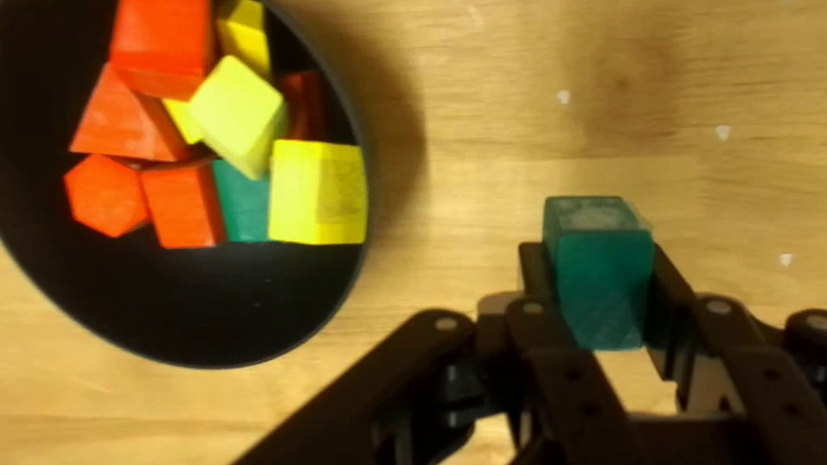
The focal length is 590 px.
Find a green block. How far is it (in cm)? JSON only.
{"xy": [603, 296], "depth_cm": 14.8}
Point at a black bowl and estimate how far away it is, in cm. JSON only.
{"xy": [218, 307], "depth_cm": 29.1}
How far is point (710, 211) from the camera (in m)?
0.277
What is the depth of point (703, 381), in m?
0.114
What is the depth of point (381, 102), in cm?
27.8
